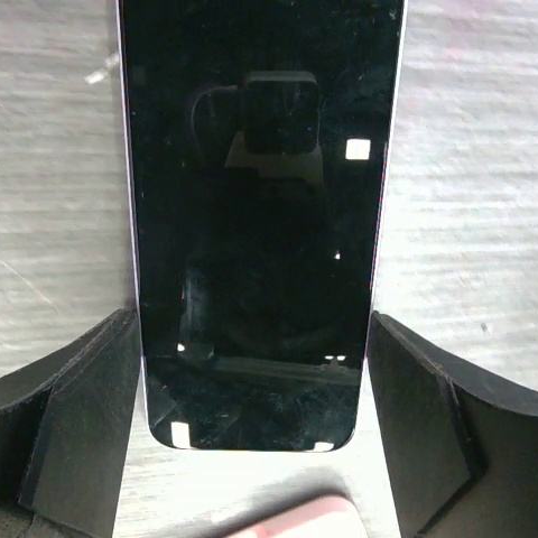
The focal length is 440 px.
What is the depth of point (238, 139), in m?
0.126
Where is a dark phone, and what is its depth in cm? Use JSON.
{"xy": [250, 94], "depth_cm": 12.3}
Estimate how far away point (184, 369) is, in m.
0.149
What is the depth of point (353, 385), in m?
0.152
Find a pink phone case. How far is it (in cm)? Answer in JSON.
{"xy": [330, 516], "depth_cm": 18.8}
